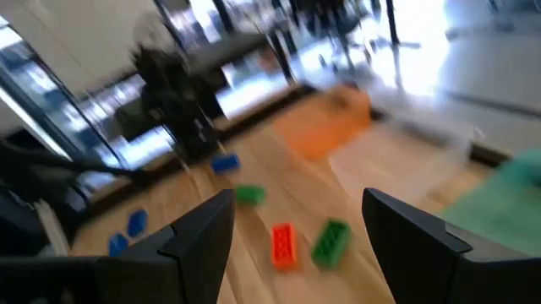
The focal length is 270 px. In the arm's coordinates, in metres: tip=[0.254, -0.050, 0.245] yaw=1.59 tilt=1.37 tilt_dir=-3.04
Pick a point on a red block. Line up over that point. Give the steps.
Red block: at (283, 246)
Going straight down, the gripper lands: below the image
Offset right in the image ~ -0.091 m
Offset up in the image ~ 0.175 m
Image right, in the arm's axes = (cos(yaw), sin(yaw)) = (cos(1.59), sin(1.59)) = (-0.019, 1.000)
Image up, in the arm's axes = (-sin(yaw), cos(yaw)) = (-1.000, -0.019)
Move = offset right * image right + offset up * image up = -0.091 * (-0.019, 1.000) + 0.175 * (-1.000, -0.019) = (-0.173, -0.094) m
Target = tip + move = (0.254, -0.050) + (-0.173, -0.094) = (0.081, -0.144) m
Distance to move = sqrt((-0.173)**2 + (-0.094)**2) = 0.197 m
Lined up before the move (within 0.02 m)? 0.197 >= 0.02, so no
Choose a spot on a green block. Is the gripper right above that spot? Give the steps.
Green block: at (330, 241)
Going straight down, the gripper lands: below the image
Offset right in the image ~ -0.024 m
Offset up in the image ~ 0.167 m
Image right, in the arm's axes = (cos(yaw), sin(yaw)) = (cos(1.59), sin(1.59)) = (-0.019, 1.000)
Image up, in the arm's axes = (-sin(yaw), cos(yaw)) = (-1.000, -0.019)
Move = offset right * image right + offset up * image up = -0.024 * (-0.019, 1.000) + 0.167 * (-1.000, -0.019) = (-0.167, -0.027) m
Target = tip + move = (0.254, -0.050) + (-0.167, -0.027) = (0.087, -0.077) m
Distance to move = sqrt((-0.167)**2 + (-0.027)**2) = 0.169 m
Lined up (within 0.02 m)? 0.169 >= 0.02, so no
